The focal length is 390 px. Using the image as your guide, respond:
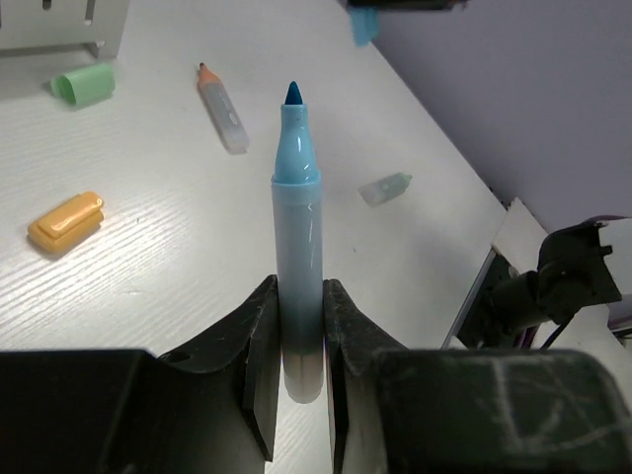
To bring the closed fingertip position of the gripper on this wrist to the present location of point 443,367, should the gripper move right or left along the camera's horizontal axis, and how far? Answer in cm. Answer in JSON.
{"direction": "right", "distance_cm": 1.7}

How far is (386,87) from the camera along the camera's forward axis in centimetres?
61.7

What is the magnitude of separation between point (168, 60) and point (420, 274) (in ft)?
1.145

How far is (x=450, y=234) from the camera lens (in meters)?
0.526

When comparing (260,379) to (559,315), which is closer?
(260,379)

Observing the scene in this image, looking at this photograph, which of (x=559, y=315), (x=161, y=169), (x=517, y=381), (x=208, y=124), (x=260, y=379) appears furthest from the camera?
(x=559, y=315)

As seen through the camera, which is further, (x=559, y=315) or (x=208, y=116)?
(x=559, y=315)

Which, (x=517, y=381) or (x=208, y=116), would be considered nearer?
(x=517, y=381)

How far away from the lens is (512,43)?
601mm

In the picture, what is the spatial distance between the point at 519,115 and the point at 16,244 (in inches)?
27.33

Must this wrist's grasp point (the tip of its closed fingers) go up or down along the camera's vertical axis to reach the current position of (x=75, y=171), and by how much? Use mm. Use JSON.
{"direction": "up", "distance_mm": 68}

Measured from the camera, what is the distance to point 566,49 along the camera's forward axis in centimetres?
56.8

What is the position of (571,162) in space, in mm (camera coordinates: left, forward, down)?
(-416, 631, -132)

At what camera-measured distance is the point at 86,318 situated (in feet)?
0.783

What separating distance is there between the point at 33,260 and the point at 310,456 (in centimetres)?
22.6

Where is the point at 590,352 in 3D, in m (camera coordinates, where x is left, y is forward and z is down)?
(-0.424, 0.598, 0.171)

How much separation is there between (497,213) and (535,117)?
6.66 inches

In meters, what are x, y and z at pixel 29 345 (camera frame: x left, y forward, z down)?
(0.165, 0.217, 0.058)

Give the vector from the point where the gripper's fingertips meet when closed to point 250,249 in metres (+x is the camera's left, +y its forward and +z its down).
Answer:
(0.053, 0.182, -0.010)

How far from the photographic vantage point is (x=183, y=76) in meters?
0.377

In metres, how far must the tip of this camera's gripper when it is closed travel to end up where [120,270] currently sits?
0.172

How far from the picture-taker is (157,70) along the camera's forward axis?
0.362m

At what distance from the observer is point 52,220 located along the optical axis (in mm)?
238

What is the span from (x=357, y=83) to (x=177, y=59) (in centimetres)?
27.8

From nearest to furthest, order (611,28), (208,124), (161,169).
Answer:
(161,169) < (208,124) < (611,28)

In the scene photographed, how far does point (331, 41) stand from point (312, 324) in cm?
58.2

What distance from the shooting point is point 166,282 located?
27.7cm
